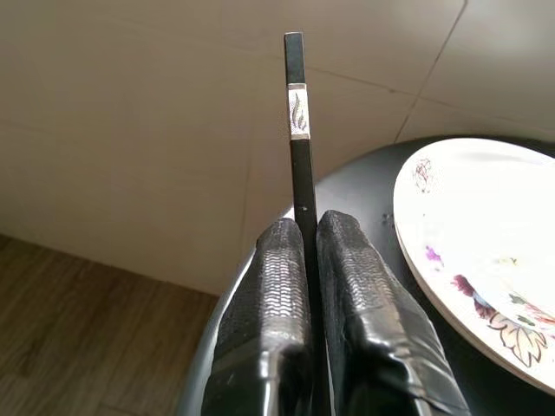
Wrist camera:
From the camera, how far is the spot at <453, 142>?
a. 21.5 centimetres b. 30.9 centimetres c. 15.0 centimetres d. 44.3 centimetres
b

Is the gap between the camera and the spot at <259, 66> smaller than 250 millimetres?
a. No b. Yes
a

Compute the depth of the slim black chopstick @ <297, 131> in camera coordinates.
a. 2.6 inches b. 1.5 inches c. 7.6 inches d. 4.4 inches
d

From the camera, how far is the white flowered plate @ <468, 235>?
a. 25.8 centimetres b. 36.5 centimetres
a

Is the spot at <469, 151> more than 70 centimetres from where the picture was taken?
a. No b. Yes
a

